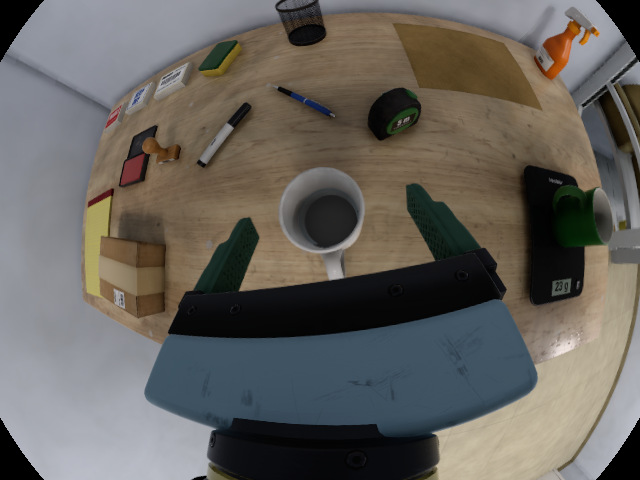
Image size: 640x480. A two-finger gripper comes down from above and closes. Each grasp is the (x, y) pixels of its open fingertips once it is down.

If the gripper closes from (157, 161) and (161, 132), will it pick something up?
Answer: Yes

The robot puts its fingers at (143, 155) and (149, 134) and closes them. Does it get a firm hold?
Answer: No

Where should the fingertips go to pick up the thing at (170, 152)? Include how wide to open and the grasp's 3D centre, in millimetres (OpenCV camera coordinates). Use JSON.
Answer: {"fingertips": [[153, 160], [158, 138]], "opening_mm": 49, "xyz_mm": [-312, -172, 312]}

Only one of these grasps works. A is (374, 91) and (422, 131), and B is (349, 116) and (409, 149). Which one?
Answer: A

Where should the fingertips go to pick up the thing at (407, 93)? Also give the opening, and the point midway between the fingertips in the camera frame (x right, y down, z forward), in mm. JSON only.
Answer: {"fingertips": [[368, 104], [421, 122]], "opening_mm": 74, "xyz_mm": [99, -168, 246]}

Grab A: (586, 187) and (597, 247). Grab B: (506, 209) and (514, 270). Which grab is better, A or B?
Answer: A

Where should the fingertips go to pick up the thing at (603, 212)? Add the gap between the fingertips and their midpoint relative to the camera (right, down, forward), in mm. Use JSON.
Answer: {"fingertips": [[583, 187], [595, 248]], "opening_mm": 90, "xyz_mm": [388, -32, 137]}

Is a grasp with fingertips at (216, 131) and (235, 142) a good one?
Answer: Yes

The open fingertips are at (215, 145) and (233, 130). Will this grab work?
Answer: No

